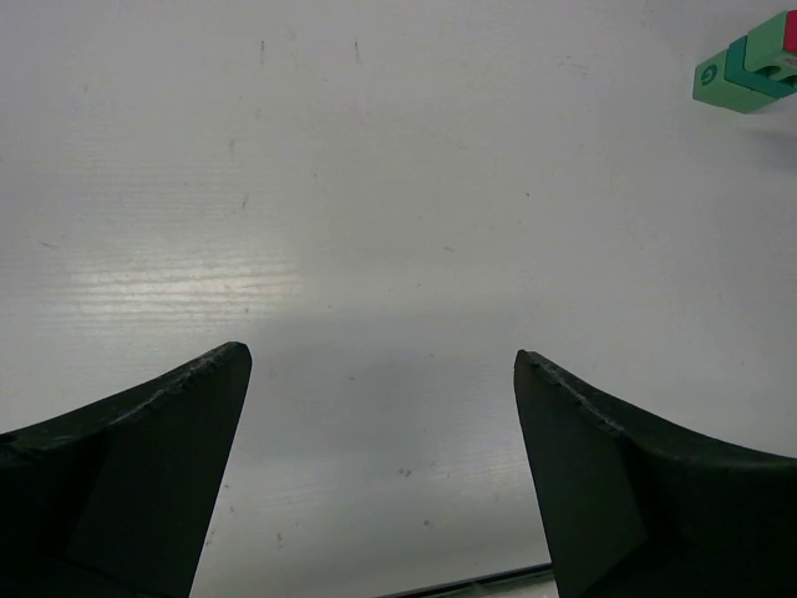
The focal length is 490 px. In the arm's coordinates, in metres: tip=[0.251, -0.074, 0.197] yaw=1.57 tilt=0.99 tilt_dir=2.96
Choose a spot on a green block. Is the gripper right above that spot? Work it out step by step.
Green block: at (712, 90)
Going straight down, the gripper lands at: (316, 349)
Error right in the image ≈ 0.315 m
Error up in the image ≈ 0.214 m
Image right, in the arm's axes = (cos(yaw), sin(yaw)) = (cos(1.57), sin(1.57)) = (0.001, 1.000)
Image up, in the arm's axes = (-sin(yaw), cos(yaw)) = (-1.000, 0.001)
Move = error right · image right + error up · image up = 0.315 · (0.001, 1.000) + 0.214 · (-1.000, 0.001) = (-0.214, 0.315) m
New position = tip + move = (0.251, -0.074) + (-0.214, 0.315) = (0.037, 0.241) m
Distance to move = √((-0.214)² + 0.315²) = 0.381 m
Lined up (within 0.02 m)? 0.381 ≥ 0.02, so no
